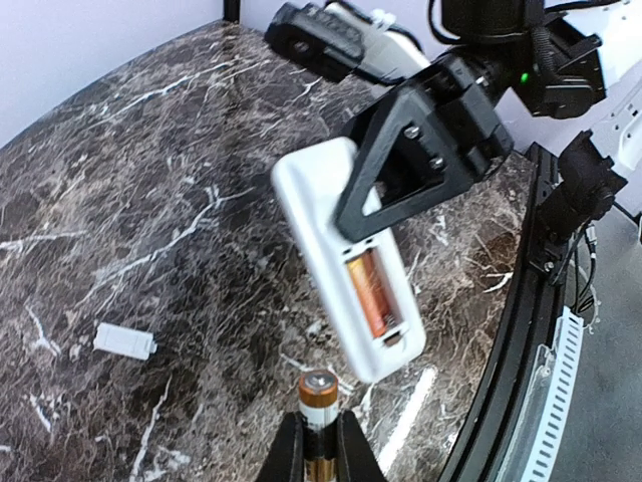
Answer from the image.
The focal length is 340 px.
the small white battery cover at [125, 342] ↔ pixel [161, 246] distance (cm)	10.4
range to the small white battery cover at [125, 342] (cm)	26.5
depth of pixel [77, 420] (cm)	22.0
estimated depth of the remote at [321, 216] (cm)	16.5
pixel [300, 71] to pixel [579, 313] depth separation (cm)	18.9
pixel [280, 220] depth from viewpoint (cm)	36.1
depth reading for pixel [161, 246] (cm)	32.4
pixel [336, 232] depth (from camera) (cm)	16.7
